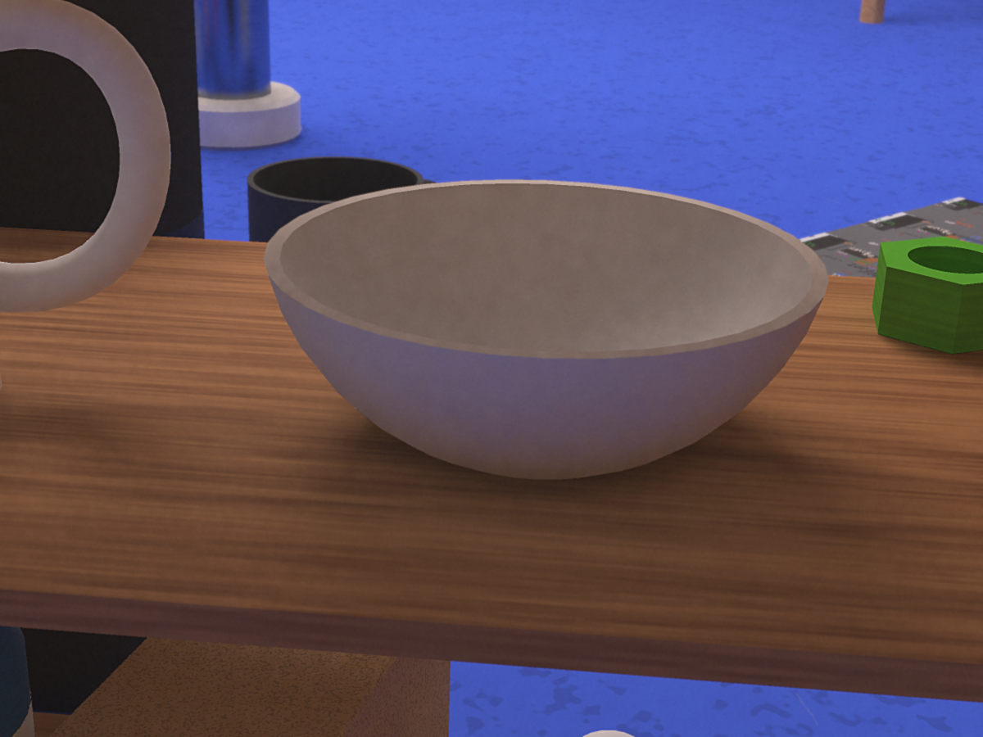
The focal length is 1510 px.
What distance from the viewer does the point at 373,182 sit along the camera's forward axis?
800 mm

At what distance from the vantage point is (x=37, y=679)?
1.575ft

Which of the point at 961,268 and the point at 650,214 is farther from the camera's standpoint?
the point at 961,268

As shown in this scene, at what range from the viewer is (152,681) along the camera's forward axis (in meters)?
0.356

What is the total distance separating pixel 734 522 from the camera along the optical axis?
266mm

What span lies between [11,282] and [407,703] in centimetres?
15.2

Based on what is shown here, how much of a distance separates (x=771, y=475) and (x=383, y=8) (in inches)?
62.33

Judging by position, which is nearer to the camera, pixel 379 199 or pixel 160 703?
pixel 379 199

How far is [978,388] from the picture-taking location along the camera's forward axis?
32.7cm

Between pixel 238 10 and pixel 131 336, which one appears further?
pixel 238 10

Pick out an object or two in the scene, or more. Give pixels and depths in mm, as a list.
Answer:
- nut (930, 294): 344 mm

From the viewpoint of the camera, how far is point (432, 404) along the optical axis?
251 millimetres

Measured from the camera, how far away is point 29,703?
0.337 m

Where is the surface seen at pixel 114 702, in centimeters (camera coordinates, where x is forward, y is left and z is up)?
(34.8, 8.7, -7.7)

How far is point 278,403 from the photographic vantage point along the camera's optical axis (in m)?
0.308

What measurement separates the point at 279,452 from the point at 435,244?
0.218 ft

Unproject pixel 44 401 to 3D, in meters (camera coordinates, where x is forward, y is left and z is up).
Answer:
(0.305, 0.091, -0.007)

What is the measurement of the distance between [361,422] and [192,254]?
0.116 meters
